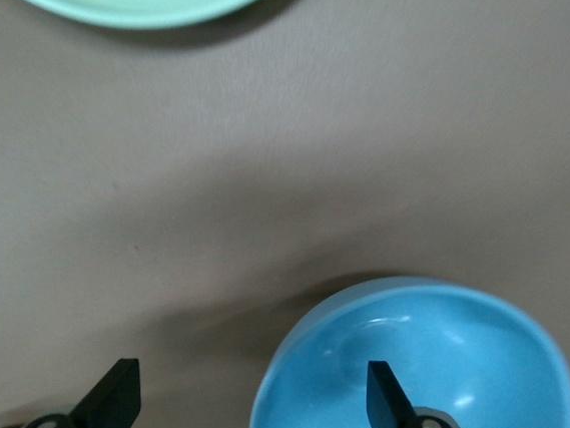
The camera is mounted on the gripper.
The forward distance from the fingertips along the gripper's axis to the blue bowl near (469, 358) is 2.9 cm.
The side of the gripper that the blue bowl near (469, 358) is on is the right.
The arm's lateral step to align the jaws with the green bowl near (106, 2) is 5.9 cm to the left.
